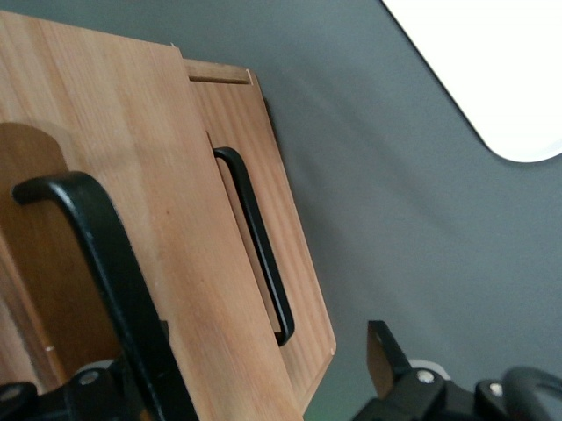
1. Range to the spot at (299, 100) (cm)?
Roughly 35.3 cm.
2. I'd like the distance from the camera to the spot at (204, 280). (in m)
Approximately 0.185 m.
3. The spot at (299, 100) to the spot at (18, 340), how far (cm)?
The distance is about 30.6 cm.
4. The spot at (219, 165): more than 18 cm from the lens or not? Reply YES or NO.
YES
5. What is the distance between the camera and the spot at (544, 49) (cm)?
Roughly 25.2 cm from the viewpoint.
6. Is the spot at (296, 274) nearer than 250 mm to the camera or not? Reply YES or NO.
NO
